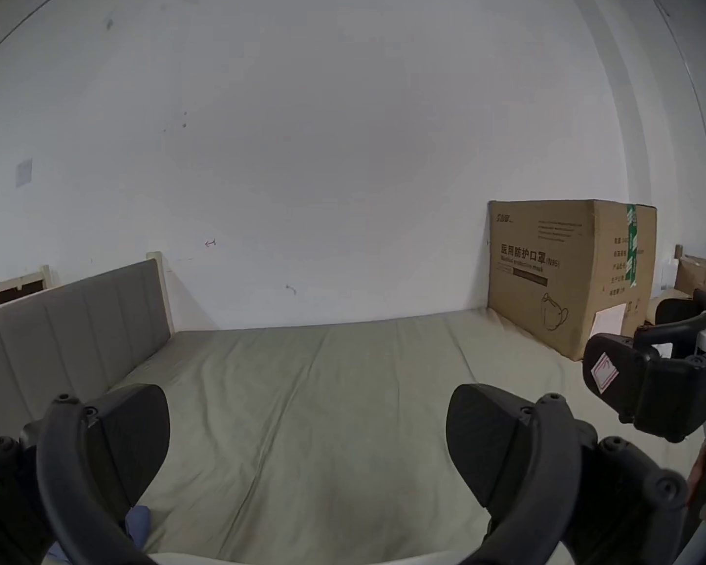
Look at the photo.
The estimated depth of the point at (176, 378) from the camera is 716 millimetres.
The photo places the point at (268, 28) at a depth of 856 millimetres.
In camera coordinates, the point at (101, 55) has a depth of 703 millimetres.
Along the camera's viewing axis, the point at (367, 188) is 1093 millimetres out.
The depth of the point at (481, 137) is 1095 millimetres.
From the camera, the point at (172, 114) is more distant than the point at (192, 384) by 194 millimetres.
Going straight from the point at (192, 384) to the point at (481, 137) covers 1504 millimetres.
